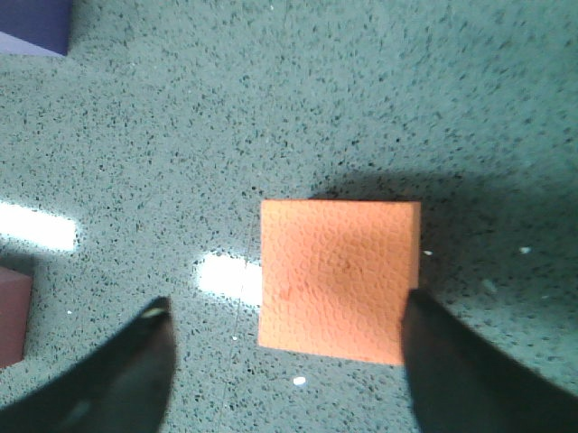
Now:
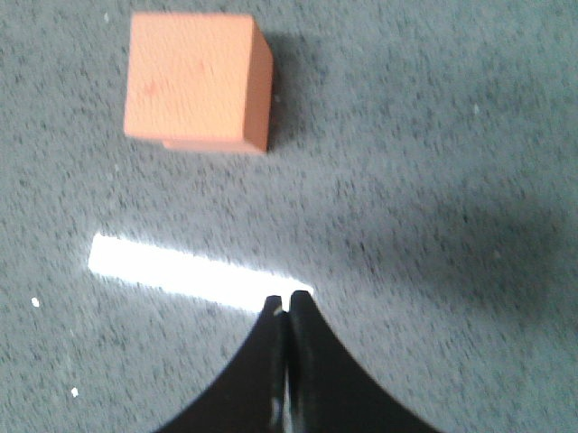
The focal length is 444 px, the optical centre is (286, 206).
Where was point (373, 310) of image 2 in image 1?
out of view
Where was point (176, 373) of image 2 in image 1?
out of view
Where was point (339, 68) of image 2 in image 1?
[512, 215]
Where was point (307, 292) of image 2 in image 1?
moved
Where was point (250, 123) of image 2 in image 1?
hidden
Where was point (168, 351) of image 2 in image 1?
out of view
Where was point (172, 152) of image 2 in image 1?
hidden
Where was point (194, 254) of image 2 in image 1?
out of view
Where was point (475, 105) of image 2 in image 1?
out of view
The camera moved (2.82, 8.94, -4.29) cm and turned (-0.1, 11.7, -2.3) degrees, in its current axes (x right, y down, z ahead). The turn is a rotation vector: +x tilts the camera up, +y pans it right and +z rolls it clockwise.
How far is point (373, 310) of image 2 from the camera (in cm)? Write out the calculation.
Match in image 1: out of view, so can't triangulate
Depth by eye ~ 26.0 cm
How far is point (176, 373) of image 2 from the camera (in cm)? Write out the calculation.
Match in image 1: out of view, so can't triangulate
Depth by eye ~ 27.4 cm
